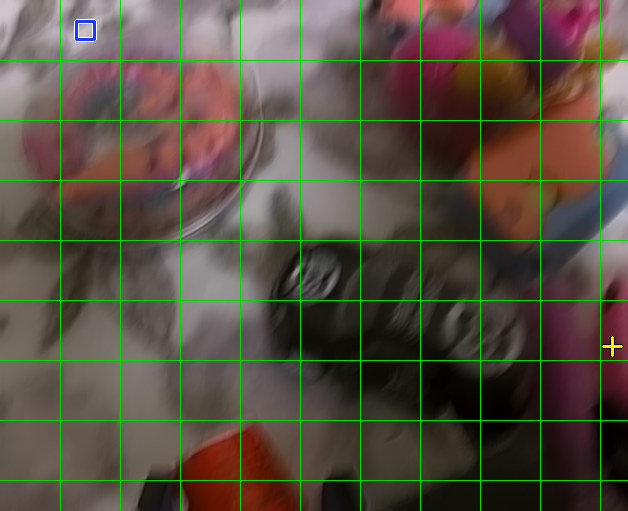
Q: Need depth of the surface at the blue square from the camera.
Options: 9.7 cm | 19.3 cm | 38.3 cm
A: 19.3 cm
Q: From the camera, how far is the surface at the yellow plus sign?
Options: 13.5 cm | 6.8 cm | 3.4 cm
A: 13.5 cm
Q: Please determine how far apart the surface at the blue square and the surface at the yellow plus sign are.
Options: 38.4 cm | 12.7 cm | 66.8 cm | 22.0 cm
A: 22.0 cm
